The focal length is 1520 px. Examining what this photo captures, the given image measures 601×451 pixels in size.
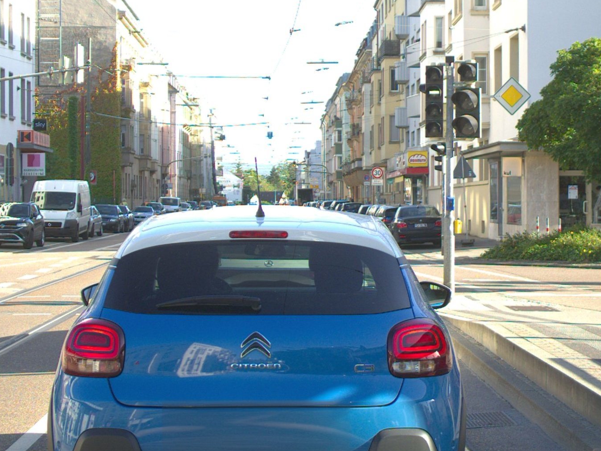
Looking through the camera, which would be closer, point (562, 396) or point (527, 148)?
point (562, 396)

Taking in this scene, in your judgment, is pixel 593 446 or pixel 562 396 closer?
pixel 593 446

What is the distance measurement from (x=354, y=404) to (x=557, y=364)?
5.65 m

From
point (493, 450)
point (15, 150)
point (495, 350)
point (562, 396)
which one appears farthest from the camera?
point (15, 150)

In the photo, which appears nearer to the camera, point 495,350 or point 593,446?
point 593,446

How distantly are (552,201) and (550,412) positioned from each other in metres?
38.4

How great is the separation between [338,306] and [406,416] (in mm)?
497

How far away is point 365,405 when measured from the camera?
582 cm

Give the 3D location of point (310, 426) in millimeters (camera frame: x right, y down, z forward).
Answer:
(39, 769, 5886)

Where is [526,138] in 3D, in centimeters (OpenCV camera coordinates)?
(701, -266, 4712)

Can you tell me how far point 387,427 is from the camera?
19.1ft

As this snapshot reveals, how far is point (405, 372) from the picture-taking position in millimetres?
5875

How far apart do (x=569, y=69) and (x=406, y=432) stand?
35588mm

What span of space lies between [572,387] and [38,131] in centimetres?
6230

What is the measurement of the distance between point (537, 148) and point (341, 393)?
1655 inches

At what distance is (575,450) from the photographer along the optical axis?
9.08 metres

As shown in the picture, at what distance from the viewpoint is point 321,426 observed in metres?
5.87

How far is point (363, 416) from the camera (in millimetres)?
5823

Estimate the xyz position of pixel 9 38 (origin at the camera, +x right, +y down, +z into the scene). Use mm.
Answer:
(-12476, -7927, 65255)

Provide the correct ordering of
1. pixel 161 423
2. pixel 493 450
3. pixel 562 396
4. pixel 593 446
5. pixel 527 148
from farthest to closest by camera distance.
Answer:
pixel 527 148
pixel 562 396
pixel 493 450
pixel 593 446
pixel 161 423

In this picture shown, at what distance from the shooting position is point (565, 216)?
48.1 m

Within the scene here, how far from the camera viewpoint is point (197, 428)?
563 centimetres

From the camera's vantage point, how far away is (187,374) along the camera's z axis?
585cm
